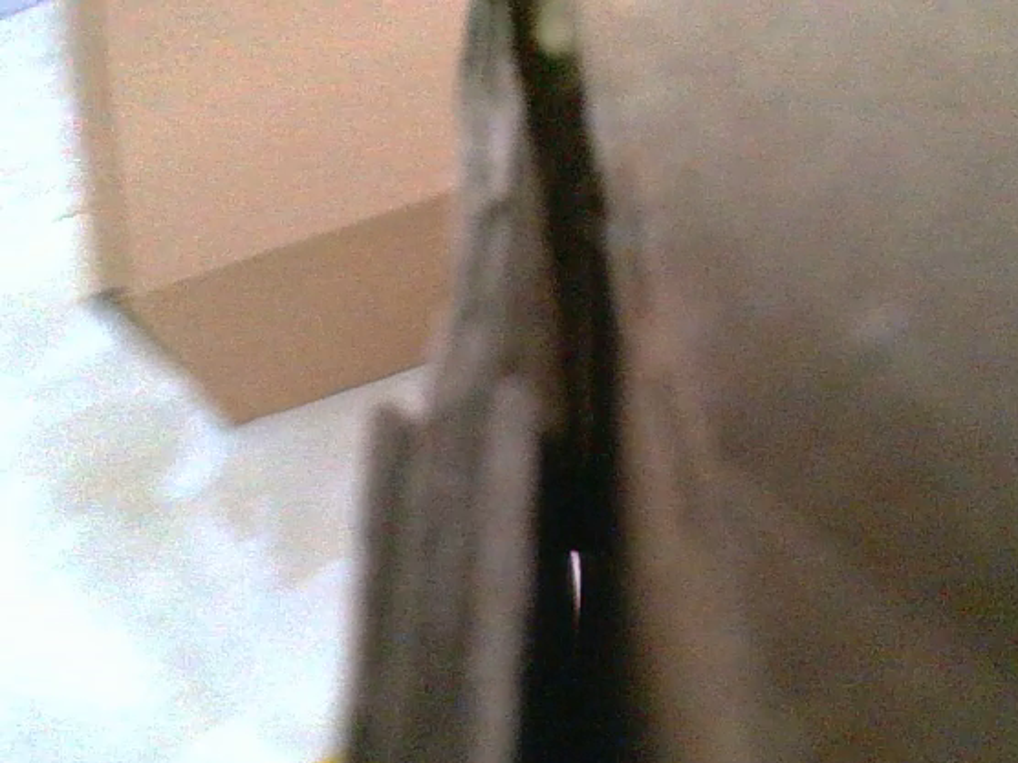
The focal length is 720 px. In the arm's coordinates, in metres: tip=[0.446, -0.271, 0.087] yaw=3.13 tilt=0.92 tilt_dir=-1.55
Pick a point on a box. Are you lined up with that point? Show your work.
Box: at (270, 141)
Where the gripper would land if lowered straight down: (590, 745)
Error right in the picture ≈ -0.073 m
Error up in the picture ≈ 0.125 m
Picture right, in the arm's axes = (cos(yaw), sin(yaw)) = (cos(3.13), sin(3.13)) = (-1.000, 0.012)
Picture up, in the arm's axes = (-sin(yaw), cos(yaw)) = (-0.012, -1.000)
Move = error right * picture right + error up * picture up = -0.073 * (-1.000, 0.012) + 0.125 * (-0.012, -1.000) = (0.071, -0.126) m
New position = tip + move = (0.446, -0.271) + (0.071, -0.126) = (0.517, -0.397) m
Length of the move = sqrt(0.071^2 + (-0.126)^2) = 0.145 m
Lined up (within 0.02 m)? 0.145 >= 0.02, so no
